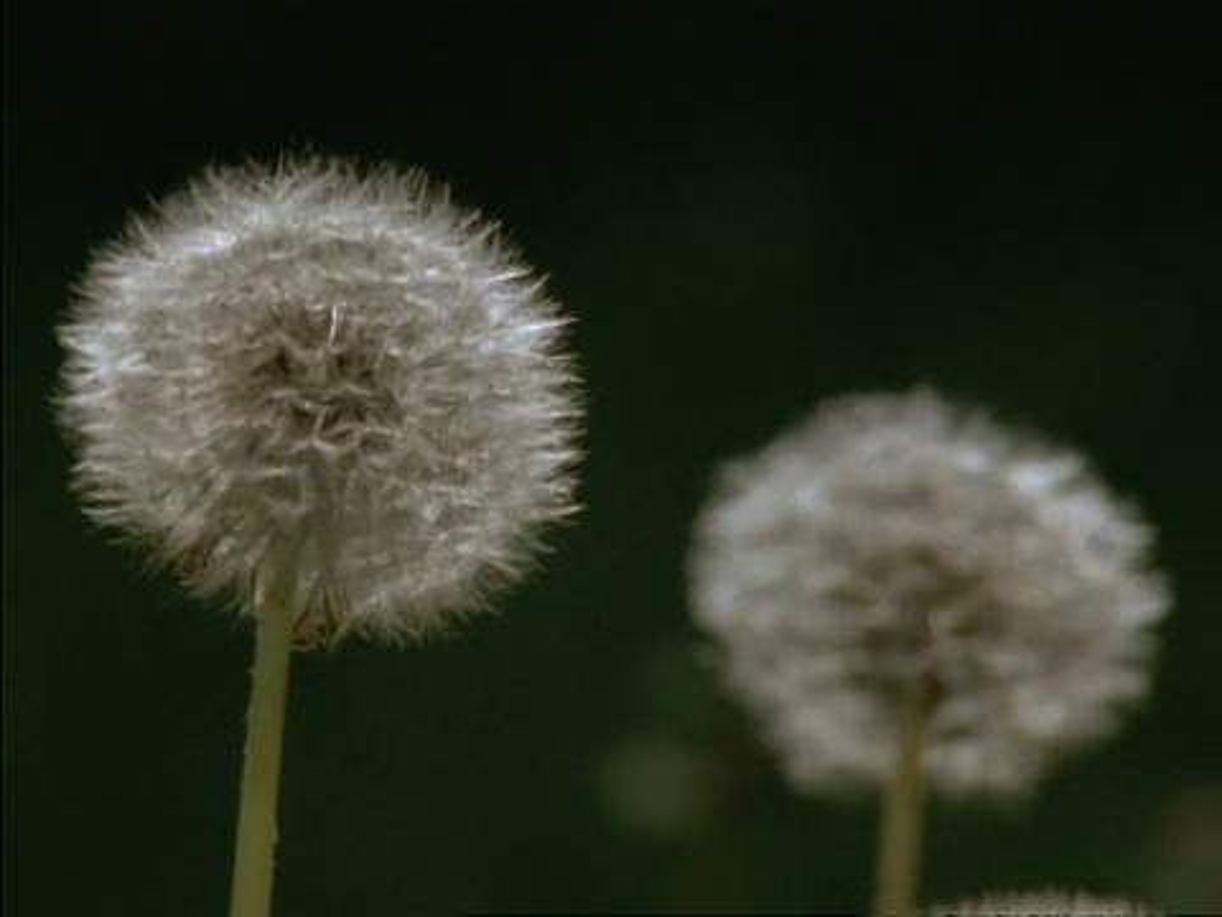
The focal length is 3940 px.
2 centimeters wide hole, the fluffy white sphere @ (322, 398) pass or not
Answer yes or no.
No
